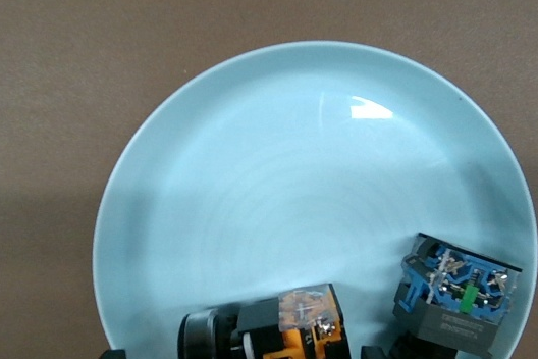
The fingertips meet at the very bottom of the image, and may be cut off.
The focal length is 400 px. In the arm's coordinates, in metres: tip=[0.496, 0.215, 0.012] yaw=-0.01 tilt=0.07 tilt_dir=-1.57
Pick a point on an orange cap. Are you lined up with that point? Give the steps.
Orange cap: at (273, 355)
Going straight down, the gripper lands at: (246, 355)
Offset right in the picture ≈ 0.011 m
Offset up in the picture ≈ 0.007 m
Picture right, in the arm's axes = (cos(yaw), sin(yaw)) = (cos(-0.01), sin(-0.01)) = (1.000, -0.010)
Picture up, in the arm's axes = (-sin(yaw), cos(yaw)) = (0.010, 1.000)
Move = offset right × picture right + offset up × picture up = 0.011 × (1.000, -0.010) + 0.007 × (0.010, 1.000) = (0.011, 0.007) m
Target = tip + move = (0.496, 0.215) + (0.011, 0.007) = (0.507, 0.222) m
Length of the move = √(0.011² + 0.007²) = 0.013 m
Lined up (within 0.02 m)? 0.013 < 0.02, so yes
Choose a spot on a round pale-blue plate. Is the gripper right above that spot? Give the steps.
Round pale-blue plate: at (309, 141)
Going straight down, the gripper lands at: (246, 355)
Offset right in the picture ≈ 0.028 m
Offset up in the picture ≈ 0.087 m
Picture right, in the arm's axes = (cos(yaw), sin(yaw)) = (cos(-0.01), sin(-0.01)) = (1.000, -0.010)
Picture up, in the arm's axes = (-sin(yaw), cos(yaw)) = (0.010, 1.000)
Move = offset right × picture right + offset up × picture up = 0.028 × (1.000, -0.010) + 0.087 × (0.010, 1.000) = (0.029, 0.087) m
Target = tip + move = (0.496, 0.215) + (0.029, 0.087) = (0.525, 0.302) m
Length of the move = √(0.029² + 0.087²) = 0.092 m
Lined up (within 0.02 m)? 0.092 ≥ 0.02, so no
